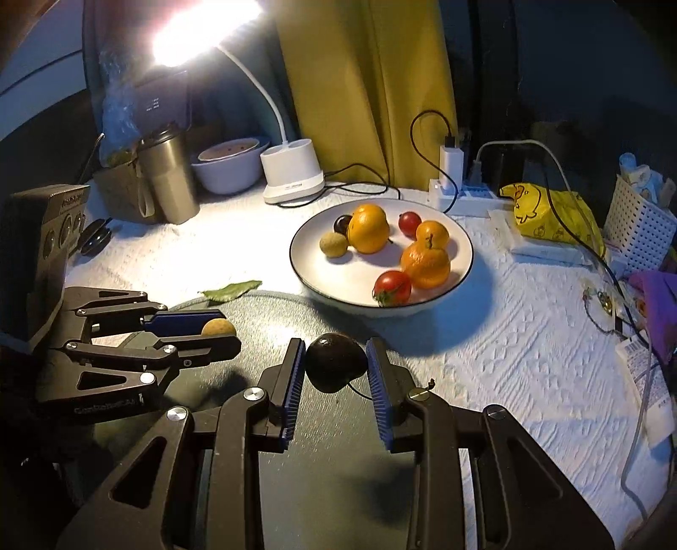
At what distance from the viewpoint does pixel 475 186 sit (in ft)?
1.085

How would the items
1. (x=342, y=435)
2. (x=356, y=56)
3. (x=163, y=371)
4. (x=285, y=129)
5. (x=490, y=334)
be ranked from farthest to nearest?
(x=285, y=129) > (x=356, y=56) > (x=490, y=334) > (x=342, y=435) > (x=163, y=371)

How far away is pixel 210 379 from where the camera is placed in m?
0.176

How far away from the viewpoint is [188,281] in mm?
270

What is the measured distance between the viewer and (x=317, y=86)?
1.054 ft

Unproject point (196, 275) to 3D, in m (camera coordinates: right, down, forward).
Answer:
(-0.165, -0.002, 0.278)

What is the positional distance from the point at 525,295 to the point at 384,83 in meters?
0.325

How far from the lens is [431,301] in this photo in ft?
0.589

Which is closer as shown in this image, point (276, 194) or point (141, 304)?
point (141, 304)

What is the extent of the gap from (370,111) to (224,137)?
344 millimetres

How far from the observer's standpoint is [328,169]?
439mm

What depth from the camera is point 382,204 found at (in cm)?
30.7

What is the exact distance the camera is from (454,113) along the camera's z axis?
0.276 m

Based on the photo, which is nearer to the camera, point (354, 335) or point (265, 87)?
point (354, 335)

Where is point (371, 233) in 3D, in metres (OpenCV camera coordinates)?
(0.033, -0.041, 0.242)

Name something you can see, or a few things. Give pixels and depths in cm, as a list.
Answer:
- white bowl [466,254]: 22.3 cm

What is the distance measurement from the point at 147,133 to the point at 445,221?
45.8cm

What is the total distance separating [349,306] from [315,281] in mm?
63
